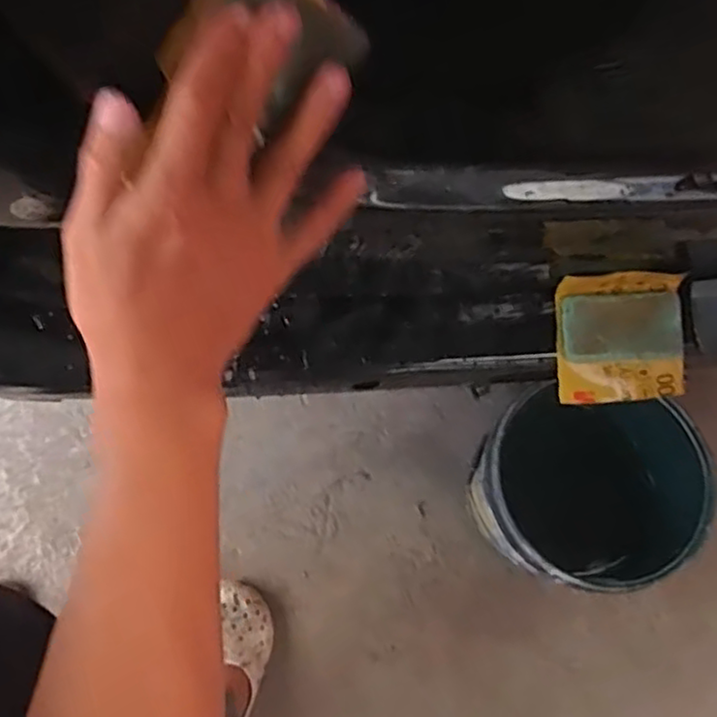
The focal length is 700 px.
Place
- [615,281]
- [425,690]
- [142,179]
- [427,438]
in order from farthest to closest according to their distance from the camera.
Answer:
[427,438] > [425,690] > [615,281] > [142,179]

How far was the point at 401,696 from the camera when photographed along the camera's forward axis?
1.148 metres

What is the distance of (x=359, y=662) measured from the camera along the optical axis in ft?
3.844

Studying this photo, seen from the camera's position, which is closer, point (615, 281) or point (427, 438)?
point (615, 281)

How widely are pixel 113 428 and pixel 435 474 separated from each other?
3.412 ft

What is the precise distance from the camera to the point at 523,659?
113.4 centimetres

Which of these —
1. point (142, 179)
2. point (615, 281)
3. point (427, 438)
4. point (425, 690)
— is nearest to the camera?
point (142, 179)

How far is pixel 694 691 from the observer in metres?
1.168

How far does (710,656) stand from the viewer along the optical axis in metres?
1.187

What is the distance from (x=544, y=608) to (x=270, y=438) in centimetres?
54.9

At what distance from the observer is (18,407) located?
1241mm

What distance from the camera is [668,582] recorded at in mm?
1207

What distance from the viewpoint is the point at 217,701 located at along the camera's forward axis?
28.0 centimetres

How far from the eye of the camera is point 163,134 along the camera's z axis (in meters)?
0.289

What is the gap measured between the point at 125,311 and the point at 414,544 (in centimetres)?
98.7

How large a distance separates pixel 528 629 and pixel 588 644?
0.341 ft

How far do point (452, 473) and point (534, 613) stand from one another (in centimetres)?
27.3

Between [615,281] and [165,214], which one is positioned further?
[615,281]

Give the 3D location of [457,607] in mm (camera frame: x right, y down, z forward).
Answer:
(166, 415, 1174)

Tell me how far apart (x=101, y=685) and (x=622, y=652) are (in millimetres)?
1114

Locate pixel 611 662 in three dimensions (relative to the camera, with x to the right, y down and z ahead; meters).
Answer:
(0.418, 0.502, 1.160)

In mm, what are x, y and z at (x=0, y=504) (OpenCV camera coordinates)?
(-616, 251, 1208)

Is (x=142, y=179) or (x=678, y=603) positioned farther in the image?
(x=678, y=603)
